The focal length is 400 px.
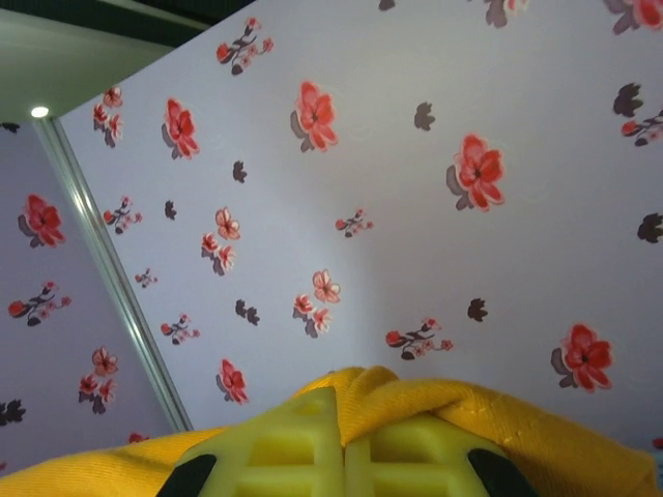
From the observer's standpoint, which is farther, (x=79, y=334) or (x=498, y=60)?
(x=79, y=334)

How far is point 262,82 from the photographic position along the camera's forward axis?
2.332ft

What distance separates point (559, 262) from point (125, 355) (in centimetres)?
94.2

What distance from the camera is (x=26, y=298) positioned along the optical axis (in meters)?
0.798

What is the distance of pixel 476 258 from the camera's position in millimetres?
659

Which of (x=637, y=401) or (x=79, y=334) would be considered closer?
(x=637, y=401)

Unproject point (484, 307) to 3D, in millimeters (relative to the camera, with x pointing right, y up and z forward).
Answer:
(251, -97, 675)

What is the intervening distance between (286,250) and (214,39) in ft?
1.327

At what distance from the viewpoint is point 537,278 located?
0.632m

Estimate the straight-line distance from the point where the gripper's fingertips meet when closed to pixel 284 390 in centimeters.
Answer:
85.1

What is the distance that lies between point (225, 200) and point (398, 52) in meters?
0.424

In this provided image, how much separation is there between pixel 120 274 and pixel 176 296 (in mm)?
159

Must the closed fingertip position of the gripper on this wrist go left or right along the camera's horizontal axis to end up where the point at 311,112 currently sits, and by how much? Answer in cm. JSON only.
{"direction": "left", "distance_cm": 4.2}

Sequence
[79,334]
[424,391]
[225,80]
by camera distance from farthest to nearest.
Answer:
[79,334] → [225,80] → [424,391]

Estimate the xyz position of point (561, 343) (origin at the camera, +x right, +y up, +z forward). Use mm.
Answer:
(365, -151, 642)

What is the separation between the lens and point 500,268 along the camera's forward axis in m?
0.648

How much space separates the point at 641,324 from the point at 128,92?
100.7 centimetres

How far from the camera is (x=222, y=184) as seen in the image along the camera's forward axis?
80.3 cm

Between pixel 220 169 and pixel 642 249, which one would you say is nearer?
pixel 642 249

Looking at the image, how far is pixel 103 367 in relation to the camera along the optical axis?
90.5 cm

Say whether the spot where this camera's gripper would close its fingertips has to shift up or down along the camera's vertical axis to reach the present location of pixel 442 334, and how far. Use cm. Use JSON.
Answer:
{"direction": "down", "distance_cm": 11.6}

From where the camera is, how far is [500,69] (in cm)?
57.0

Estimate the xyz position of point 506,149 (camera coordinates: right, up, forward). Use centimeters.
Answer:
(25.5, 14.8, 59.8)

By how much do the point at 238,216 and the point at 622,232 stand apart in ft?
2.133

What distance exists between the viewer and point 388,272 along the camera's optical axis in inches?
28.47

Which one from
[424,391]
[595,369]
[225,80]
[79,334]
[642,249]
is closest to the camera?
[424,391]

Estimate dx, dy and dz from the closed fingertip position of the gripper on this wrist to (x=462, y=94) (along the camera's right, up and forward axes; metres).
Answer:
(0.189, 0.267, 0.506)
